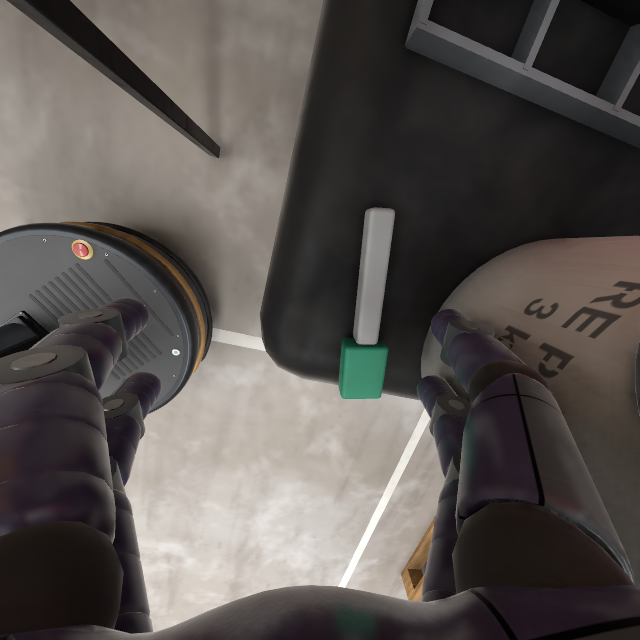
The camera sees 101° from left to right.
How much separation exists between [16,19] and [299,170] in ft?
3.724

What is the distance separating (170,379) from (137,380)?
2.427 feet

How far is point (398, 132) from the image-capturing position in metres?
0.153

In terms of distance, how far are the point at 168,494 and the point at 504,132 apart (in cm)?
172.8

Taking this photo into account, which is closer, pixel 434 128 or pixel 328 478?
pixel 434 128

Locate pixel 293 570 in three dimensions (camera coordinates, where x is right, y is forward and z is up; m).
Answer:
(-0.163, 1.588, -1.537)

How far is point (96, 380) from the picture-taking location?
0.272ft

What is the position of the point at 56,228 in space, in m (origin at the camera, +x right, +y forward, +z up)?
(-0.626, 0.615, 0.217)

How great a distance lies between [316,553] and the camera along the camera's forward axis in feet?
5.078

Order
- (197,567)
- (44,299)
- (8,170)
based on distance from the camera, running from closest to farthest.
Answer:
(44,299)
(8,170)
(197,567)

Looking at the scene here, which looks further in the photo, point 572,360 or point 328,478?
point 328,478

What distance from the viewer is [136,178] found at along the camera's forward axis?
2.660 feet

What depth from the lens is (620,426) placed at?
0.255ft

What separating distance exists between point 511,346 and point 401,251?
0.288ft

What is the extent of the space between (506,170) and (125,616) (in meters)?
0.253

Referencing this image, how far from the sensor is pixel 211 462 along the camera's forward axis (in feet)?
4.058

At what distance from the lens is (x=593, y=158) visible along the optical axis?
0.167 metres

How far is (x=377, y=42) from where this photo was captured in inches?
5.54

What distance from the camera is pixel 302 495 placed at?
4.479 feet

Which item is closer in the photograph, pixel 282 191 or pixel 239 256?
pixel 282 191

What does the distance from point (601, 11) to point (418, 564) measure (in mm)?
2320

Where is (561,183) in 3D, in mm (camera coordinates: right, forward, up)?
(159, 170, 90)

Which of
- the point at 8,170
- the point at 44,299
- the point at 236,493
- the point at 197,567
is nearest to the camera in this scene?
the point at 44,299
